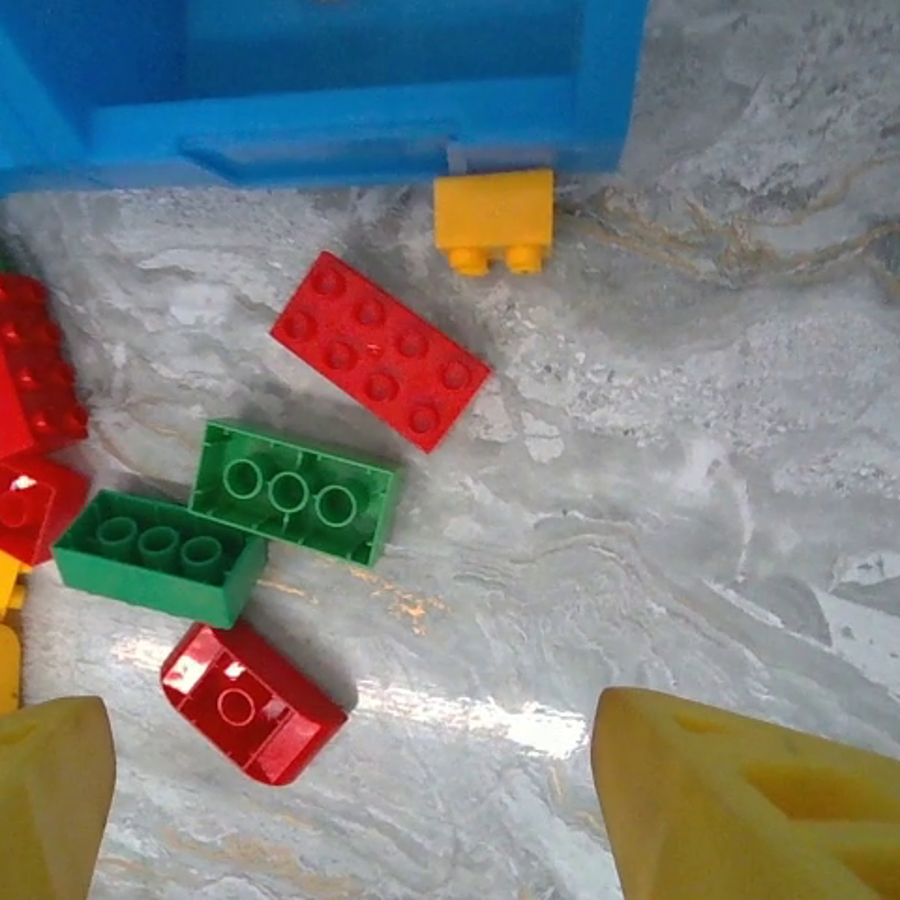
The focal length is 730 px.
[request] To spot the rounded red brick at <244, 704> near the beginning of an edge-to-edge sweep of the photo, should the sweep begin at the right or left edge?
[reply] left
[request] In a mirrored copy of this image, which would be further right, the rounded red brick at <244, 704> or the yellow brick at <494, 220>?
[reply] the rounded red brick
